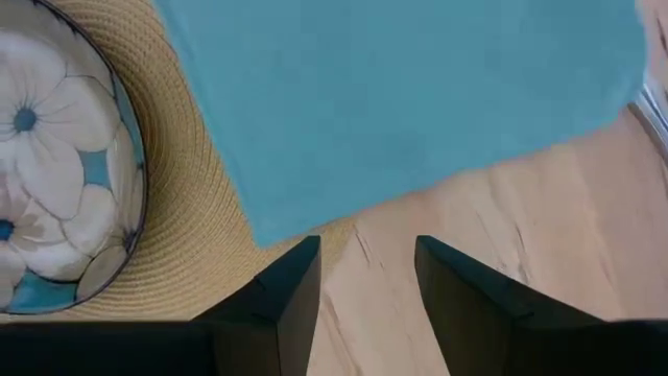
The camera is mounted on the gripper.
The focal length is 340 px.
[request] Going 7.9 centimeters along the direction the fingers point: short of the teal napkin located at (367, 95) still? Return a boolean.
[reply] true
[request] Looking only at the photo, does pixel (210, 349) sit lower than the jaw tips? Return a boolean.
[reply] True.
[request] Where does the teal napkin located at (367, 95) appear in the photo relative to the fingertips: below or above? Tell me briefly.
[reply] The teal napkin located at (367, 95) appears above the fingertips in the photo.
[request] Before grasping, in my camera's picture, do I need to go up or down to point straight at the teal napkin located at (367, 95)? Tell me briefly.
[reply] The gripper should go up.
